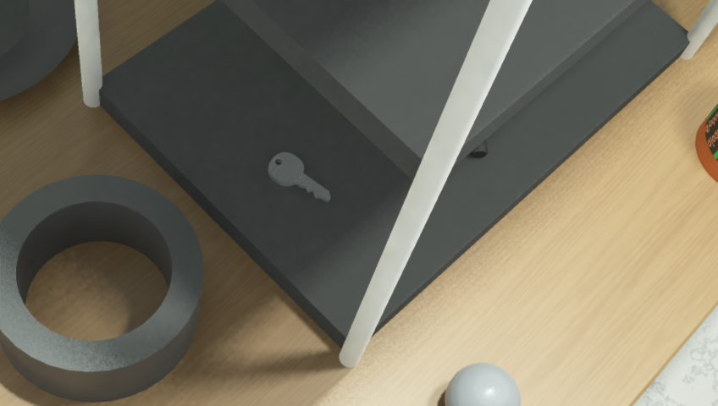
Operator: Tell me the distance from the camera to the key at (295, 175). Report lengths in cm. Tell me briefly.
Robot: The depth at the key at (295, 175) is 64.4 centimeters.
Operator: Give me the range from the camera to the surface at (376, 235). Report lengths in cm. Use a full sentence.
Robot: From the lens, the surface at (376, 235) is about 63.8 centimeters away.
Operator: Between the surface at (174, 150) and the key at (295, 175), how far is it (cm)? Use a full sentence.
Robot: From the key at (295, 175) to the surface at (174, 150) it is 6.9 centimeters.
